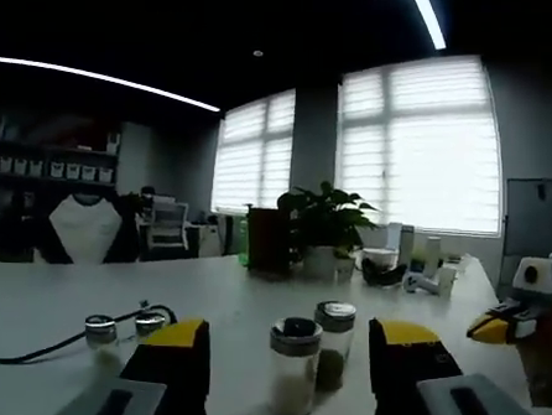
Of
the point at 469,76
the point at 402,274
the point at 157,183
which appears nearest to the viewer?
the point at 402,274

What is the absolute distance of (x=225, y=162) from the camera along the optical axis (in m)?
4.273

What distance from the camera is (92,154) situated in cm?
385.0

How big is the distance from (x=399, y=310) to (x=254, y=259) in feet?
2.096

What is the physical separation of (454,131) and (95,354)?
107.25 inches

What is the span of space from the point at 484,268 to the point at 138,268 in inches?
97.08

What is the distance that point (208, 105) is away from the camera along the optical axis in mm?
3940

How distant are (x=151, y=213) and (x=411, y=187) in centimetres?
272.1

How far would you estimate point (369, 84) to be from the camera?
8.516 ft

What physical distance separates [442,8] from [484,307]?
2595mm

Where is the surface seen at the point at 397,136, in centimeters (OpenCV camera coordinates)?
(122.9, -72.0, 236.9)

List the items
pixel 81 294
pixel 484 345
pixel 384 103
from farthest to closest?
pixel 384 103, pixel 81 294, pixel 484 345

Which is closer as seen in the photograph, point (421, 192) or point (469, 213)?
point (469, 213)

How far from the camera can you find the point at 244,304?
63.4cm

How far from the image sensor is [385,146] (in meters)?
2.460

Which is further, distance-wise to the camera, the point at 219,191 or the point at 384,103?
the point at 219,191

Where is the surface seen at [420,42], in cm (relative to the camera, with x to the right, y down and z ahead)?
(155.8, -182.7, 212.1)

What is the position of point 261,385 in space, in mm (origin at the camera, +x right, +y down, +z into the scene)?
(-24, 248, 301)

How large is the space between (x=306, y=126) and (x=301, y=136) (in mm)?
141

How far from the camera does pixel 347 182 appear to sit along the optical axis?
9.014ft

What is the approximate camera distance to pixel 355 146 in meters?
2.694

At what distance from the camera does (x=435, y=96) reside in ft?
6.830
